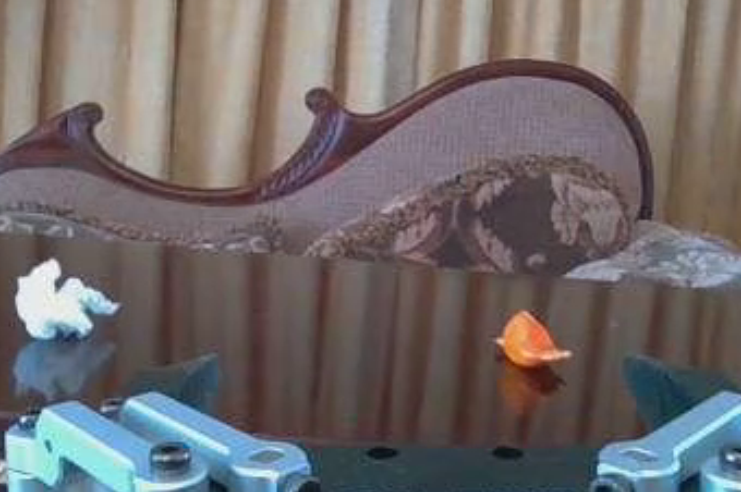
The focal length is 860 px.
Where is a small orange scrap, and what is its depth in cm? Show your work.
Position in the image: (526, 342)
Edge pixels: (506, 323), (546, 363)
Apparent span = sqrt((546 - 506)**2 + (363 - 323)**2) = 57 px
True span ~ 3.8 cm
Depth = focal length * true span / apparent span = 860 * 3.8 / 57 = 57.3 cm
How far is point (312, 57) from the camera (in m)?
2.557
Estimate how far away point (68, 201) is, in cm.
195.0
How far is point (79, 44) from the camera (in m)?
2.577
